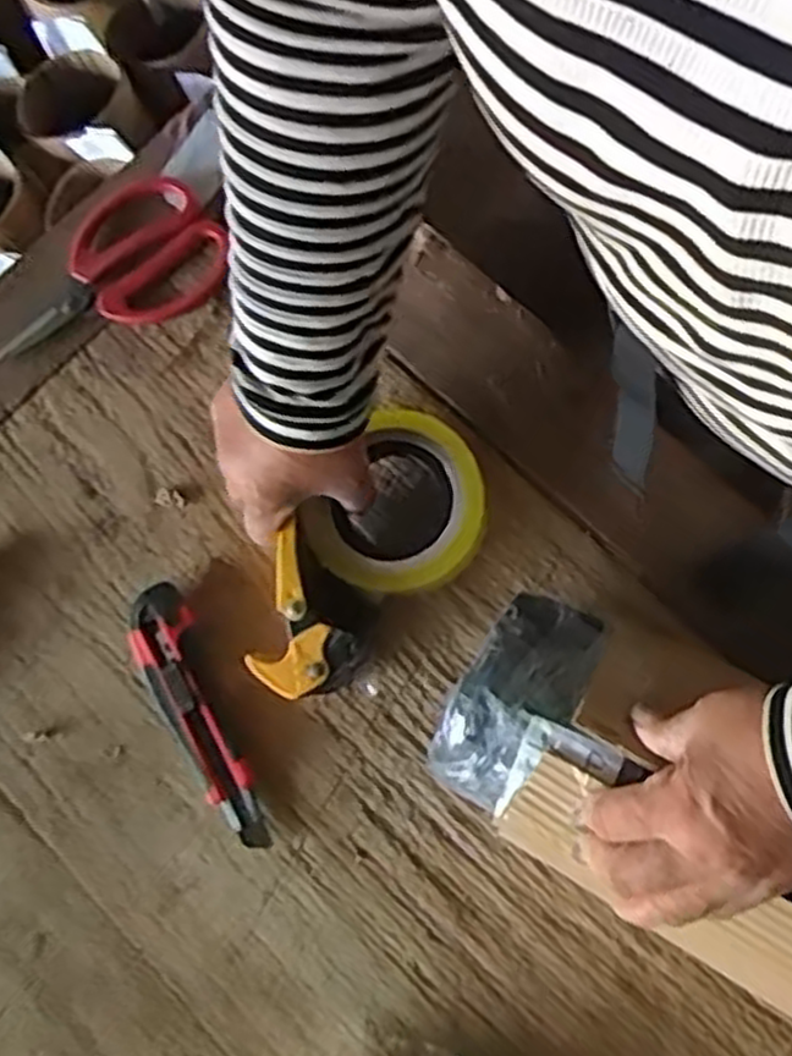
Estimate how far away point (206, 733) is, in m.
0.562
